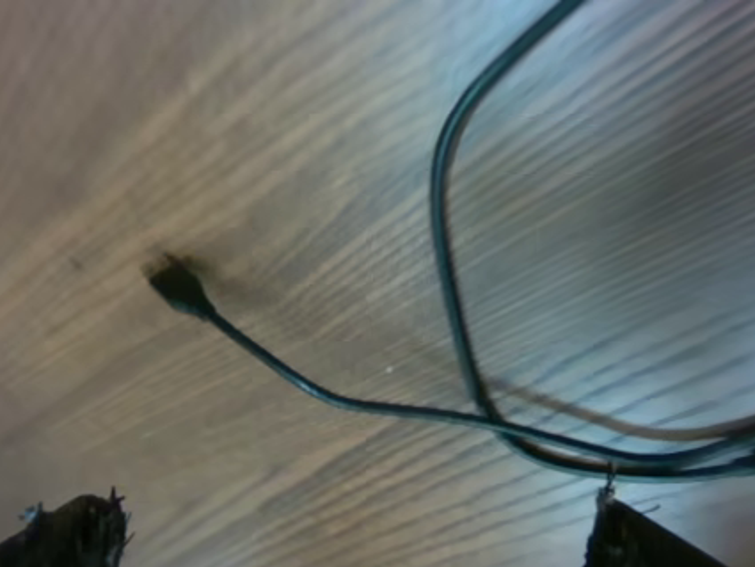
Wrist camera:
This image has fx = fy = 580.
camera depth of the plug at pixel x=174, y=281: 26.9 centimeters
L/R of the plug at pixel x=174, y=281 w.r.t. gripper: left
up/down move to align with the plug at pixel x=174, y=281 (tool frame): down: 2.5 centimeters
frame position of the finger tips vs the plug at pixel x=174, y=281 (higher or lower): lower
